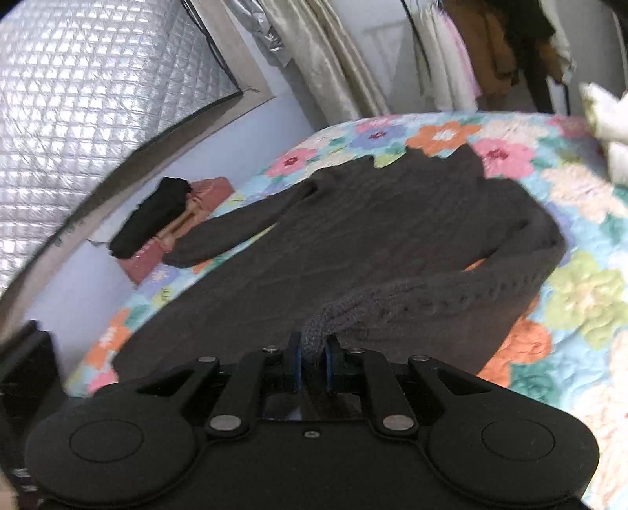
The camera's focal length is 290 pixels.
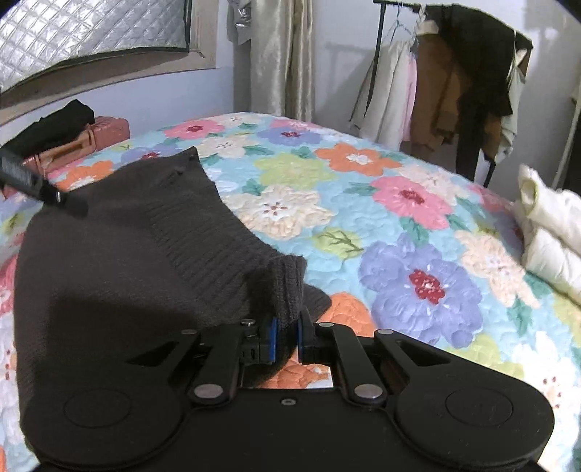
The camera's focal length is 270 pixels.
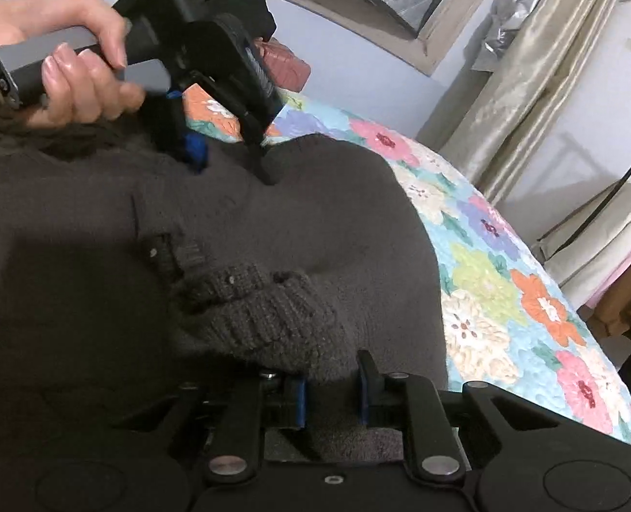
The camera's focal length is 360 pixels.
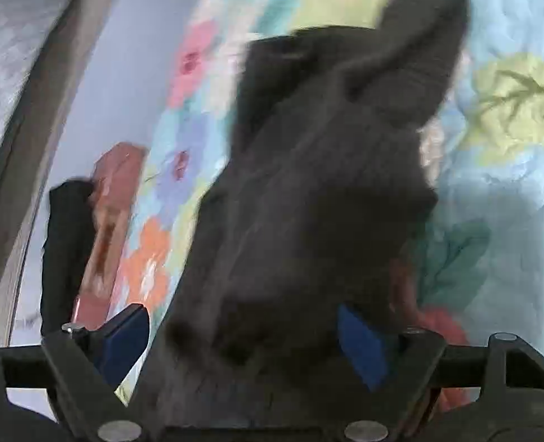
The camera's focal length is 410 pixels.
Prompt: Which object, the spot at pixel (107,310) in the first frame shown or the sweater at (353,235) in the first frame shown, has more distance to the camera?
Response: spot at pixel (107,310) in the first frame shown

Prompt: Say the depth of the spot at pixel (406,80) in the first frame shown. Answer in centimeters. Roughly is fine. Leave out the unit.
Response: 116

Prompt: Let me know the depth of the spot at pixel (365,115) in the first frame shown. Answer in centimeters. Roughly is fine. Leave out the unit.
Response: 123

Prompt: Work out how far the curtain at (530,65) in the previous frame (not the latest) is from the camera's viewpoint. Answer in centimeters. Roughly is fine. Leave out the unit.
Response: 87

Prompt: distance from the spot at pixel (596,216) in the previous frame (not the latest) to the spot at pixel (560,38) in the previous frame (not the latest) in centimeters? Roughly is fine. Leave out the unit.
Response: 59

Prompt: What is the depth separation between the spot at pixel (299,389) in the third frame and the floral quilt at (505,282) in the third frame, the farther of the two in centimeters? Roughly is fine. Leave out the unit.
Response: 37

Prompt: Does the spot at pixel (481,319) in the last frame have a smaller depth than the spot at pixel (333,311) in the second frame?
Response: Yes.

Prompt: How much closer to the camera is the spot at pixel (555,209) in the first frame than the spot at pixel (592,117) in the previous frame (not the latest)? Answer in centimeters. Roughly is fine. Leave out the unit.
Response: 69

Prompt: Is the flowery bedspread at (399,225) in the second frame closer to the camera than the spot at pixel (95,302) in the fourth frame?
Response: Yes.

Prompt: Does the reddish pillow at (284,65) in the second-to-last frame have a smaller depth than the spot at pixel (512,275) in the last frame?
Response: No.

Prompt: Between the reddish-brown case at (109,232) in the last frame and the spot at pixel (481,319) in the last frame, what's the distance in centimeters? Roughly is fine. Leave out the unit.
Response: 69

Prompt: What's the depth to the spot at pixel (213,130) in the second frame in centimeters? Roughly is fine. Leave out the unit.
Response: 63

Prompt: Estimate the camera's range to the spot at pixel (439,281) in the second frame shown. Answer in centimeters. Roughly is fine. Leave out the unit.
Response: 27

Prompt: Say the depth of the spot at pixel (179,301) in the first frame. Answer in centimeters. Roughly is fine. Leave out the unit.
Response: 50

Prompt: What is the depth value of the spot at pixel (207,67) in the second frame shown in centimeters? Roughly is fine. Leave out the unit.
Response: 101

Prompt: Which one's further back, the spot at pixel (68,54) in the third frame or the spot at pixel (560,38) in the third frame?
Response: spot at pixel (560,38) in the third frame

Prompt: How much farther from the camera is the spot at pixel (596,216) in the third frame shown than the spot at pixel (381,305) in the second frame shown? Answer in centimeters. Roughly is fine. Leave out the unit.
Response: 58

